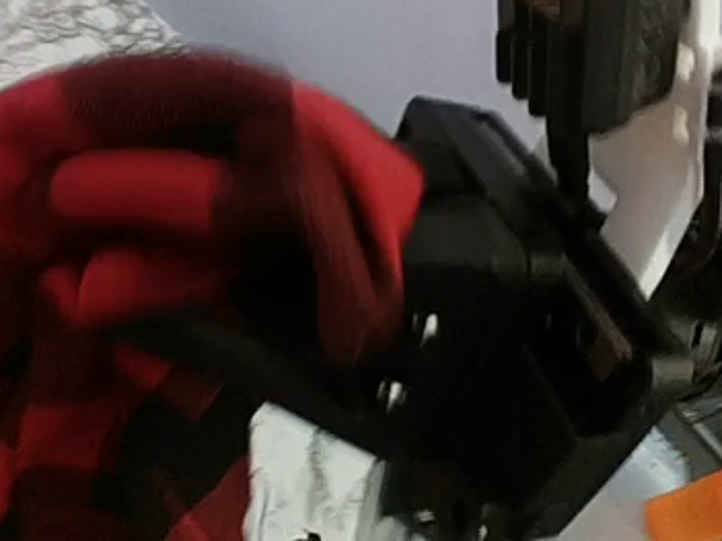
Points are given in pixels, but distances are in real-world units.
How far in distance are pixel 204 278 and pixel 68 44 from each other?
39.8 centimetres

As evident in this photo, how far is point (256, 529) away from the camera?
39.8 centimetres

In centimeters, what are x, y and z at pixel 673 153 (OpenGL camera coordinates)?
(6.5, 2.3, -13.2)

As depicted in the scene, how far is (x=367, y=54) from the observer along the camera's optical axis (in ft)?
1.931

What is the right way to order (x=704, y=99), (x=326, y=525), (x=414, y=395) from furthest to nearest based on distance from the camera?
(x=326, y=525) > (x=414, y=395) > (x=704, y=99)

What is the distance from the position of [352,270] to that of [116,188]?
46 millimetres

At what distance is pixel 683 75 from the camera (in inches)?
4.73

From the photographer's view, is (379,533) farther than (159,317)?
Yes

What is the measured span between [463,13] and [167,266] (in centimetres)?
48.1

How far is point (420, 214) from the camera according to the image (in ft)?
0.452

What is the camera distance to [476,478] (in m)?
0.149

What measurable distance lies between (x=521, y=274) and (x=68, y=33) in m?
0.438

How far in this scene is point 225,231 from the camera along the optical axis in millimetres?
122

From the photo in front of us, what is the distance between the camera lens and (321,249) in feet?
0.407

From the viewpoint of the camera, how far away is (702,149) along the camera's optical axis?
0.131m

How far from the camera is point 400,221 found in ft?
0.428

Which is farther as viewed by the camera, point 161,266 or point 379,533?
point 379,533

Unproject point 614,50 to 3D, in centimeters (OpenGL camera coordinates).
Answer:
(4.4, 3.8, -11.0)

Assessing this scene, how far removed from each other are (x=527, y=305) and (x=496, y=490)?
0.138ft

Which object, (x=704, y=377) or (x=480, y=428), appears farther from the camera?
(x=704, y=377)

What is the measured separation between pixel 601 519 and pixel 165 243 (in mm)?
689

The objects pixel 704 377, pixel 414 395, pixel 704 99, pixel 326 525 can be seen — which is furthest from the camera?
pixel 326 525

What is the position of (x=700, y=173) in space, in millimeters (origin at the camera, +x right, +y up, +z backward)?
(72, 20, -134)
